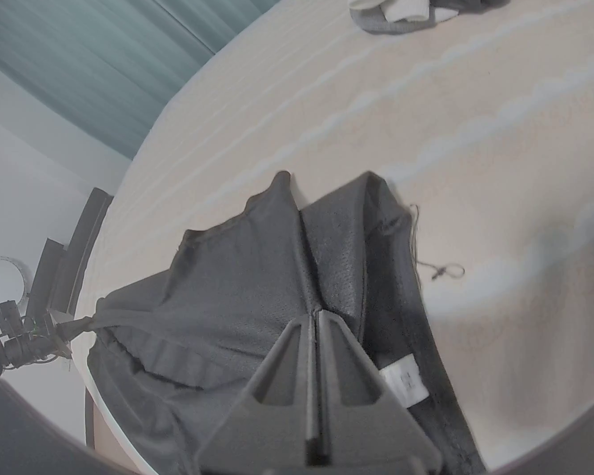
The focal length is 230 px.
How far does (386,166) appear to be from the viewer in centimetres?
13.3

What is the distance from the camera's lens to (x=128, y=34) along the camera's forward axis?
3.087 feet

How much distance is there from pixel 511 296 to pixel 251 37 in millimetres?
874

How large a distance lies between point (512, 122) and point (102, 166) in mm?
2823

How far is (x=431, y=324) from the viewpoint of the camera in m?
0.092

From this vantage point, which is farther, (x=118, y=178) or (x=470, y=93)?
(x=118, y=178)

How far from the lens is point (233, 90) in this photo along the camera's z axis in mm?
391

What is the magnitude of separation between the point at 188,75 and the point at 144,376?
176.1cm

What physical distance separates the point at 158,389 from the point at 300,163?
0.238 meters

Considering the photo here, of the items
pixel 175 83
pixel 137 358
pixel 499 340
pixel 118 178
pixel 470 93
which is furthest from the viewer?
pixel 118 178

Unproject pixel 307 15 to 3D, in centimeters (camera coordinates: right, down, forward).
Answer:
(1.5, -46.4, 34.9)

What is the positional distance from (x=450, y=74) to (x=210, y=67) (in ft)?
3.305

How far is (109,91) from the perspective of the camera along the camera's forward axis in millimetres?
1334

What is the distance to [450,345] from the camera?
85mm

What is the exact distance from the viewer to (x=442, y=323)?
90 mm

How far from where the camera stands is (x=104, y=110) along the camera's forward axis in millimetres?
1499

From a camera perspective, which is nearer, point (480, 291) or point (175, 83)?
point (480, 291)

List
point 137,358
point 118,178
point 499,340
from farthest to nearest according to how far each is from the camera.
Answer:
point 118,178 > point 137,358 > point 499,340

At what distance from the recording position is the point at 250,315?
0.134 metres

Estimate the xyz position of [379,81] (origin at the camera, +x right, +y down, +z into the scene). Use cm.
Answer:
(7.0, -13.0, 15.9)

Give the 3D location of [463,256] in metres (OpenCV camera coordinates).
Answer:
(0.077, 0.011, 0.093)

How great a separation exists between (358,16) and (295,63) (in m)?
0.114

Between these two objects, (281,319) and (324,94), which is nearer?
(281,319)
